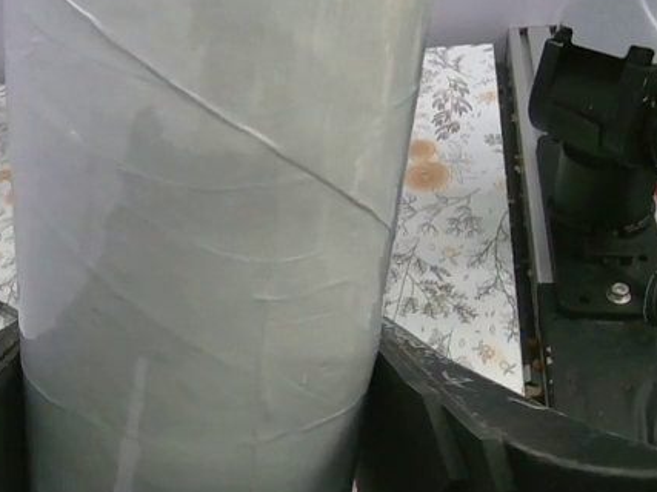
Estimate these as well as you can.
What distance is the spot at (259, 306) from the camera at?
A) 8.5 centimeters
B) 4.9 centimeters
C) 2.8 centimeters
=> A
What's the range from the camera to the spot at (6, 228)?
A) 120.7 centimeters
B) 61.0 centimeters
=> B
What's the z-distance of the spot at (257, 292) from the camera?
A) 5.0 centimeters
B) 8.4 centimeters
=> B
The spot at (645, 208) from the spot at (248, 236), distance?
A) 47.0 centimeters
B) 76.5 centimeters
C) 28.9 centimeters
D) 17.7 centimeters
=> A
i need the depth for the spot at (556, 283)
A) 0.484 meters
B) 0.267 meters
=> A
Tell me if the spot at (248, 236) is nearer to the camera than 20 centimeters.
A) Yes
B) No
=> A
